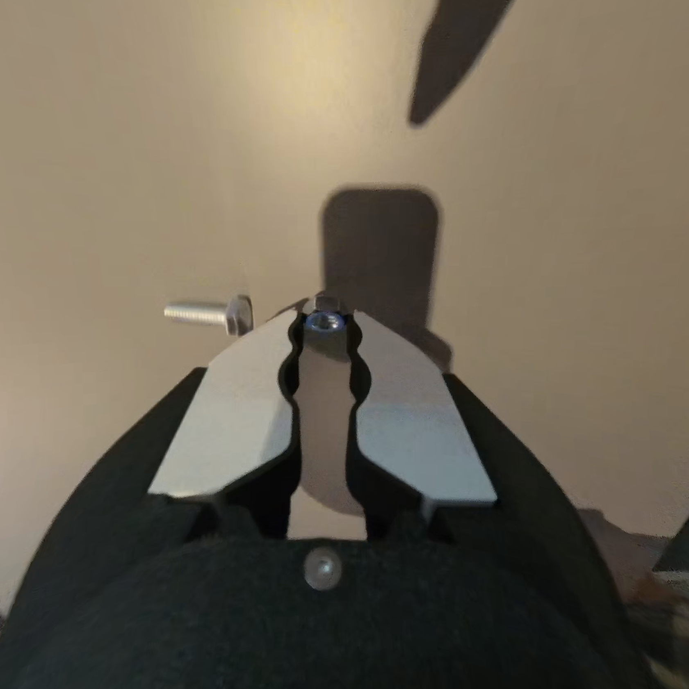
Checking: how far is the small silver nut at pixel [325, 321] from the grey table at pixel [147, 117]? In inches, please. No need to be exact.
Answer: ~4 in
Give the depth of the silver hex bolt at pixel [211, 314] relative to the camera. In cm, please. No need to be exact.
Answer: ~15 cm
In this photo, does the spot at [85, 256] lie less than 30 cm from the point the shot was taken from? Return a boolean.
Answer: true
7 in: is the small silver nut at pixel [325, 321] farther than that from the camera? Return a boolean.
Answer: false
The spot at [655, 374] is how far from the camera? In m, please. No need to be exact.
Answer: ~0.18 m
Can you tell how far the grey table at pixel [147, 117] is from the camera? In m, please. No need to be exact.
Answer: ~0.12 m
